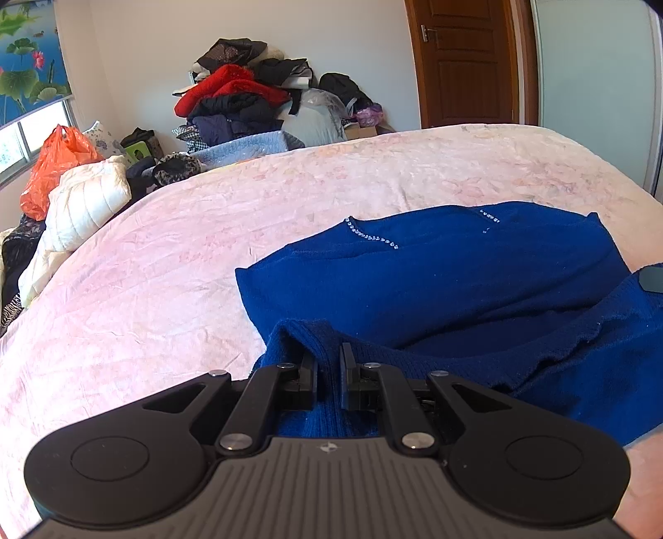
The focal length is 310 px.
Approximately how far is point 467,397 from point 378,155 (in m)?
0.62

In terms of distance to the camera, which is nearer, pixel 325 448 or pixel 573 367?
pixel 325 448

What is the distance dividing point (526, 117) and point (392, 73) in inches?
47.93

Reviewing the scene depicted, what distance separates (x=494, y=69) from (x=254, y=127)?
76.25 inches

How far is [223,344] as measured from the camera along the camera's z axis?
0.976 ft

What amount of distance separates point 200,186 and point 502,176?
64.9 centimetres

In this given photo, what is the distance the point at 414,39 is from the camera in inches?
69.02

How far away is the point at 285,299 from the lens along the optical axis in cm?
31.4

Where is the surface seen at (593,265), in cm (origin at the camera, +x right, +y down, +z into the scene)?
(30.8, -1.3, 26.3)

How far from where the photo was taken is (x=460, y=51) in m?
1.76

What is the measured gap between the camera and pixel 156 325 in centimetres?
33.3

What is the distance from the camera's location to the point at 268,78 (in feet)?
5.30

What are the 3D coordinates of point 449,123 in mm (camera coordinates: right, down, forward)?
(976, -1229, 2153)

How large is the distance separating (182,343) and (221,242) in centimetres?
19.2

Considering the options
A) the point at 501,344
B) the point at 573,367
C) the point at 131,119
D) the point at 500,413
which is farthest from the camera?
the point at 131,119

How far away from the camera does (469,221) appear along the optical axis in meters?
0.37

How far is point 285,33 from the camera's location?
178.9cm

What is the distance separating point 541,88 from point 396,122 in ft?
4.47

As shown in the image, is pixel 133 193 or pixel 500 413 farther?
pixel 133 193

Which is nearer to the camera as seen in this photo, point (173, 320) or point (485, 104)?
point (173, 320)

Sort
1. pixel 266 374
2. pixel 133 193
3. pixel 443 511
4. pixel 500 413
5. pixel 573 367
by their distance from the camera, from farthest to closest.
pixel 133 193 > pixel 573 367 > pixel 266 374 > pixel 500 413 > pixel 443 511

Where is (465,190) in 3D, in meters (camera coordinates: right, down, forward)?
(0.218, -0.137, 0.450)

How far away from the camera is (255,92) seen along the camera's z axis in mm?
1547
